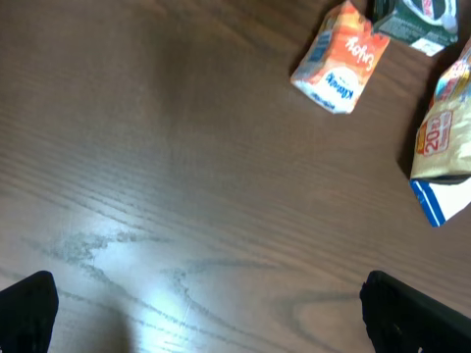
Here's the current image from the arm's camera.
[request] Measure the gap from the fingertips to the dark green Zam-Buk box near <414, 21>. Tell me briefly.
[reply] Estimated at 26.1 centimetres.
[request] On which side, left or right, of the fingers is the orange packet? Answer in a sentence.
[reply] Pretty sure it's right.
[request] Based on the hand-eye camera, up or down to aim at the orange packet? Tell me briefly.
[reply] Up, toward the orange packet.
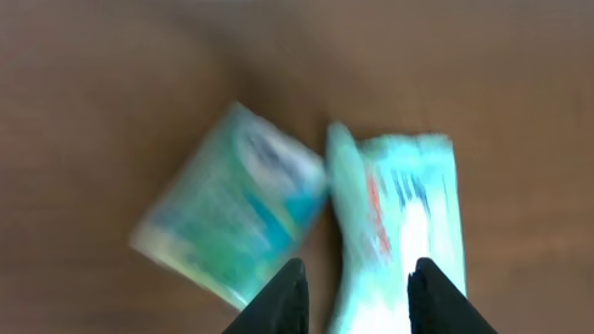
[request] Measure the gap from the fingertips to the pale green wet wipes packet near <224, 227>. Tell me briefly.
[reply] Estimated at 8.4 centimetres.
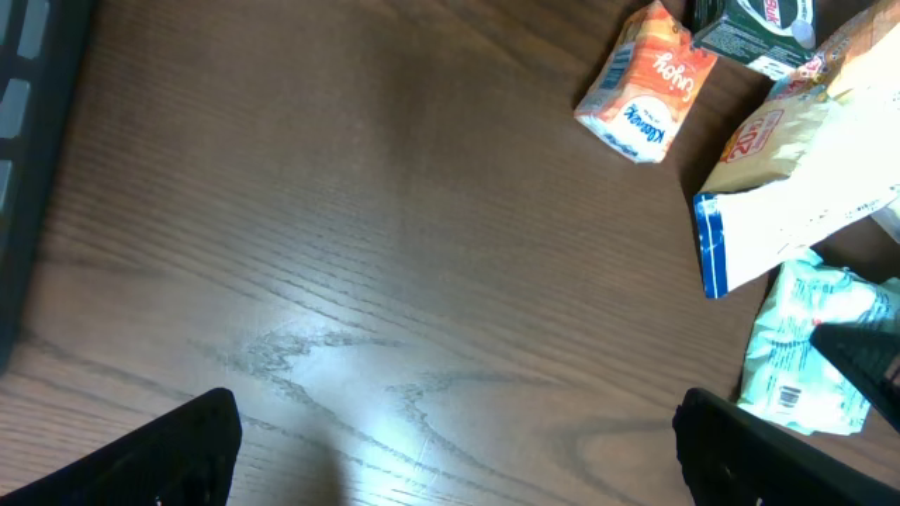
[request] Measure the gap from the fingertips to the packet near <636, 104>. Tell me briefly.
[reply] Estimated at 21.2 centimetres.
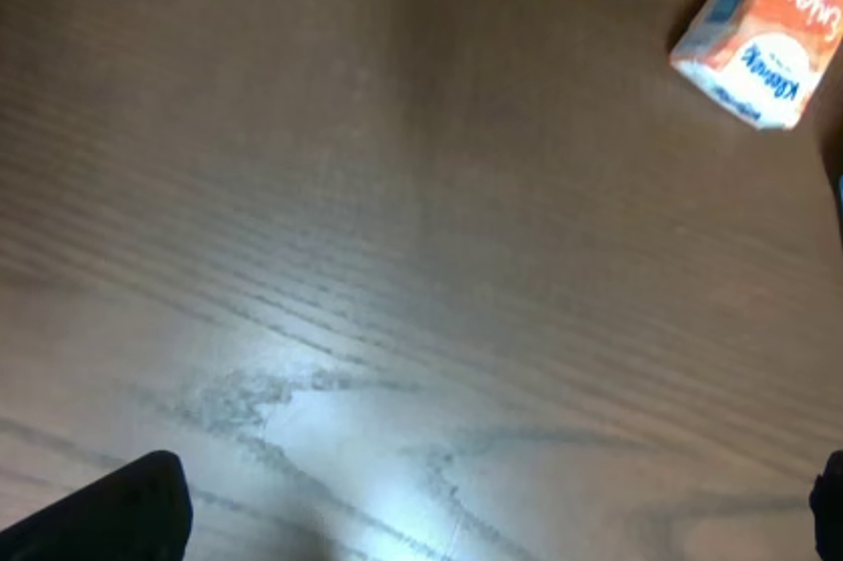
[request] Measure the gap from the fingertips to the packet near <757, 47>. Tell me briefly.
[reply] Estimated at 21.2 centimetres.
